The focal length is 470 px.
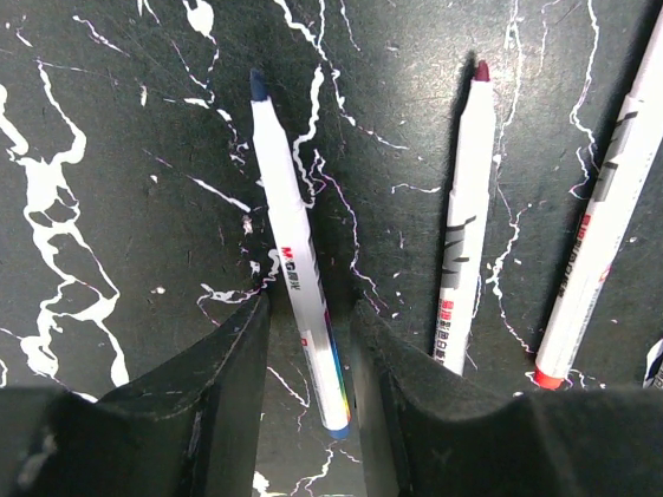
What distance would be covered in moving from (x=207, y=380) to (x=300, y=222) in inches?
2.10

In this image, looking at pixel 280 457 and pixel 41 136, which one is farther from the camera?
pixel 280 457

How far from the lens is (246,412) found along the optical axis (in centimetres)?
10.0

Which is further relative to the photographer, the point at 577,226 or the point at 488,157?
the point at 577,226

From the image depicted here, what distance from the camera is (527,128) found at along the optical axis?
0.117 meters

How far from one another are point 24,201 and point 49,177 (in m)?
0.012

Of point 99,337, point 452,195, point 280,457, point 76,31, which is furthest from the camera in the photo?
point 280,457

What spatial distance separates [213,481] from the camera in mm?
69

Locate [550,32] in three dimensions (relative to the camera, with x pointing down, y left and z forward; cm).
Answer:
(-4.8, -4.9, 10.4)

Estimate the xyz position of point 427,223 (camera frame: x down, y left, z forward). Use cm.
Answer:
(-0.7, -2.7, 13.3)

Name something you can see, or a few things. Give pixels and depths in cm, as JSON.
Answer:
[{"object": "black marbled table", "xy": [85, 99], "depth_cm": 10.9}]

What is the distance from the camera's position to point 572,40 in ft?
0.347

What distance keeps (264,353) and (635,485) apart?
0.345ft

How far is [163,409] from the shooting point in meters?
0.061

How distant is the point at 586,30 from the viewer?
0.104 meters

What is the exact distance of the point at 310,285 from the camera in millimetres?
131

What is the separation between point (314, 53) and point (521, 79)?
0.161 ft

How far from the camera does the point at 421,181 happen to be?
0.125m
